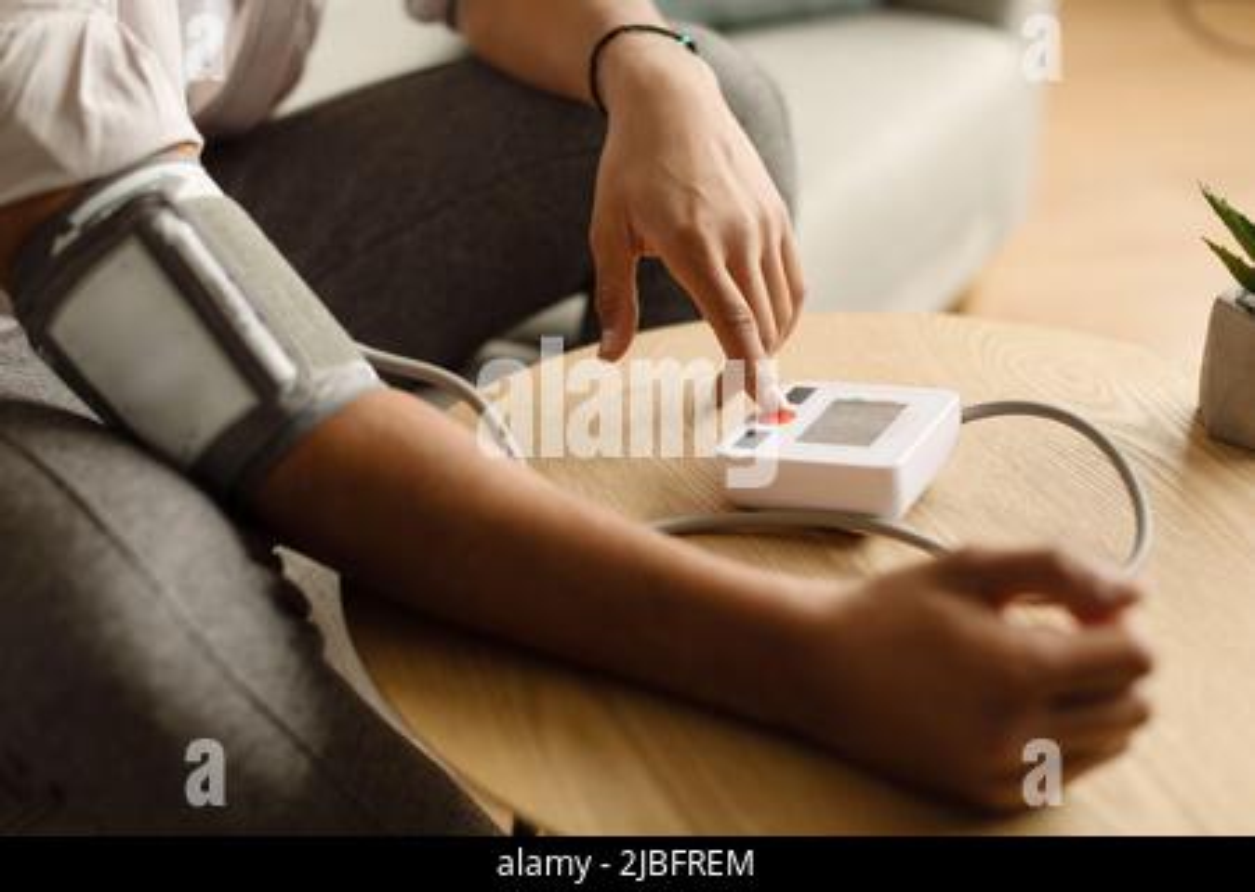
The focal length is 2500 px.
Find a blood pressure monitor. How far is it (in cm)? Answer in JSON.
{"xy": [843, 450], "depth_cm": 119.9}
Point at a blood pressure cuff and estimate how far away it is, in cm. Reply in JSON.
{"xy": [185, 324], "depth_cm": 110.2}
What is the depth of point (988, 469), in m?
1.247
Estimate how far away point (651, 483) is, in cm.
125.2
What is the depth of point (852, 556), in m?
1.175
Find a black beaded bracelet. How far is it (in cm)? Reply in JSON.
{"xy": [612, 37], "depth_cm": 142.4}
